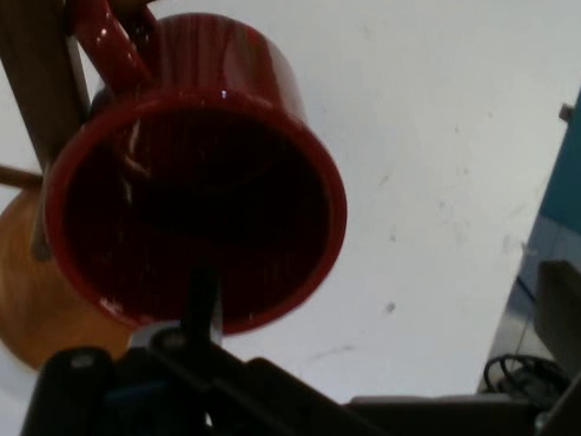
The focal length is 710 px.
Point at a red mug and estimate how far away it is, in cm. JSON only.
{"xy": [196, 166], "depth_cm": 31.3}
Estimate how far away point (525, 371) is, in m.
0.895
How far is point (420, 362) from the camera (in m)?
0.468
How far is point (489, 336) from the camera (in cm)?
48.0
